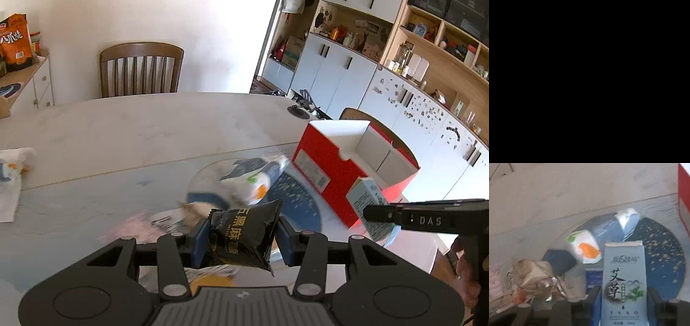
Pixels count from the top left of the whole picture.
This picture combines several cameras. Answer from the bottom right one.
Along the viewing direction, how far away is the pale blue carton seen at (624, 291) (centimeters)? Close to 13.7 centimeters.
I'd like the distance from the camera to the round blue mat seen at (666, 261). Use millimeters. 343 millimeters, roughly.
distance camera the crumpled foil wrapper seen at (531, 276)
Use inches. Approximately 12.4 inches.
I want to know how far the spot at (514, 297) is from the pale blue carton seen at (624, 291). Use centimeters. My estimate is 26.4 centimeters.
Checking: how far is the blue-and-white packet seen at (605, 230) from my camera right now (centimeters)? Somewhere near 32.5 centimeters.
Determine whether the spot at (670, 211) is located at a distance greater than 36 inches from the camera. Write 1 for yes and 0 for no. 0
